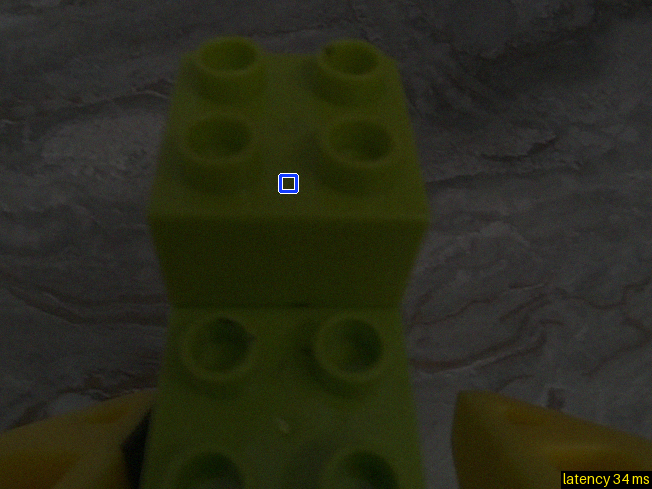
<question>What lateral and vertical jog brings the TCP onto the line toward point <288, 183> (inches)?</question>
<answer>0.1 to the left; 1.9 up</answer>
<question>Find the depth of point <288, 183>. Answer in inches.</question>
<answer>2.4</answer>
